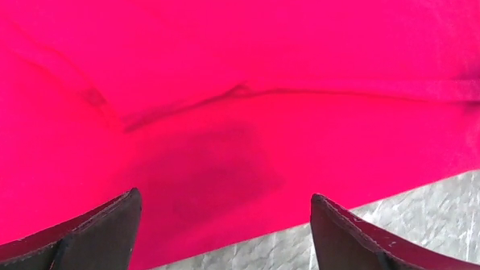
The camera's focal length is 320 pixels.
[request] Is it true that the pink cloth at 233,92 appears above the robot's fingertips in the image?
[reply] Yes.
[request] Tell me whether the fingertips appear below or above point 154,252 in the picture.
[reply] In the picture, the fingertips are above point 154,252.
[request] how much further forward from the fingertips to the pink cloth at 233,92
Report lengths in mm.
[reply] 104 mm from the fingertips.
